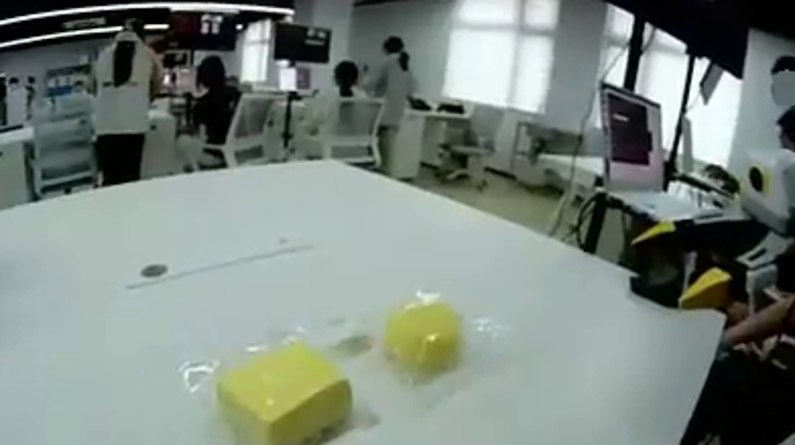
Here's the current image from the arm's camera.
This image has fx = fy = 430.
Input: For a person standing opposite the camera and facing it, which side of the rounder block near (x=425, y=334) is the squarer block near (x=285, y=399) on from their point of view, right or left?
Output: Right
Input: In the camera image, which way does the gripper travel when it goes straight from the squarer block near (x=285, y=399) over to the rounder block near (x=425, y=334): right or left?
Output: Right
